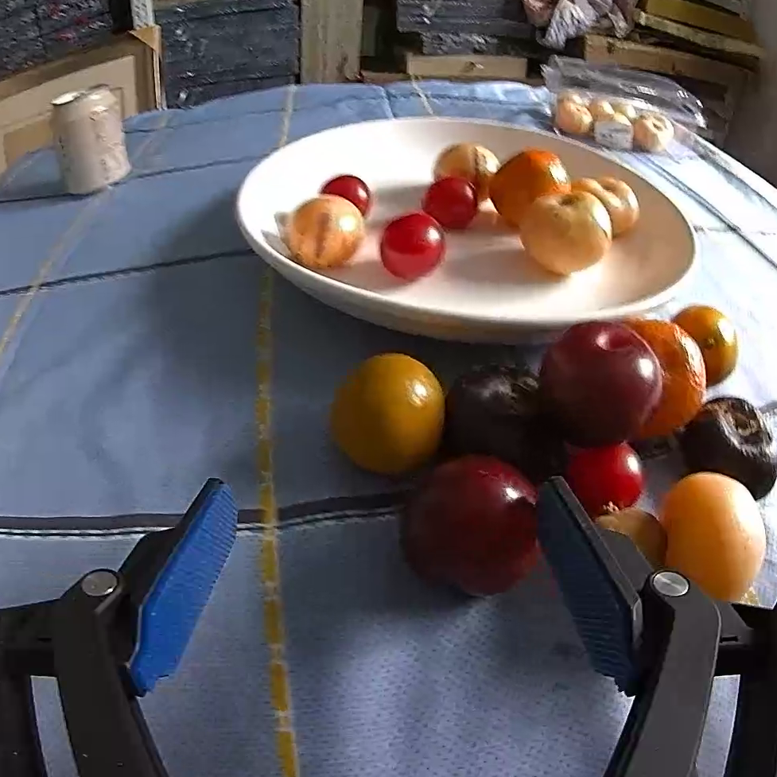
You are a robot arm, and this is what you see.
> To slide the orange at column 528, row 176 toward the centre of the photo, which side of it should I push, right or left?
right
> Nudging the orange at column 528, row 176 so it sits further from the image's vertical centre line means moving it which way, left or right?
right
